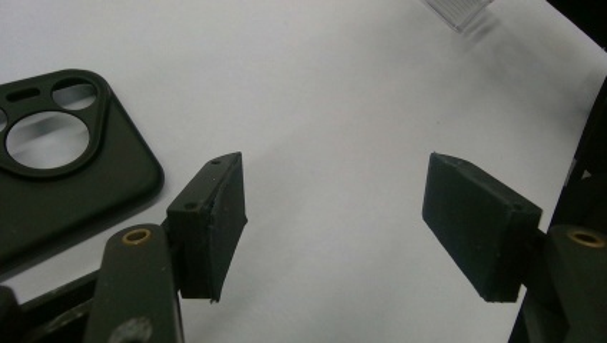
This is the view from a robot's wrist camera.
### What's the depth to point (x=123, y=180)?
~138 millimetres.

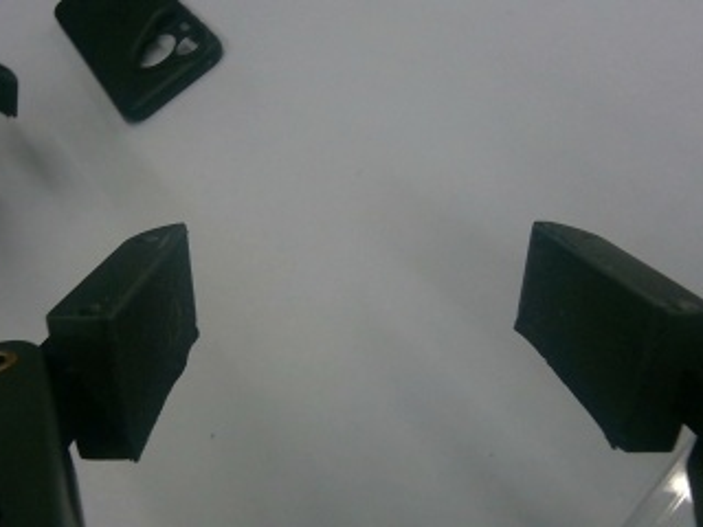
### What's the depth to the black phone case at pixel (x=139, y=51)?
~306 millimetres.

